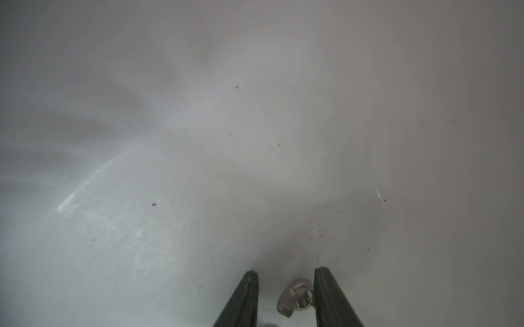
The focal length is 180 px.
For alignment with the wing nut located at 294,296, would you move the gripper left or right?
A: right
B: left
-> A
